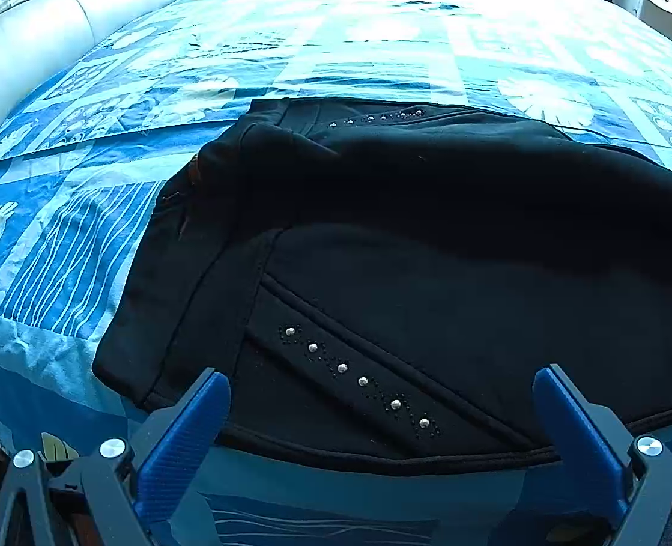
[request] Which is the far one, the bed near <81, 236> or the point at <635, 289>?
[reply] bed near <81, 236>
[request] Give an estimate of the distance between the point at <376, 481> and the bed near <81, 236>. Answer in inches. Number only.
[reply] 12.0
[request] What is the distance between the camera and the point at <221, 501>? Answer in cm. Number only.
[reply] 15.7
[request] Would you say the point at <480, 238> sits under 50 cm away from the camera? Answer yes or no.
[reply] yes
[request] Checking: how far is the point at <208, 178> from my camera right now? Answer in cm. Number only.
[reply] 25.8
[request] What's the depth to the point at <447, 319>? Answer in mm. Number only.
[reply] 182
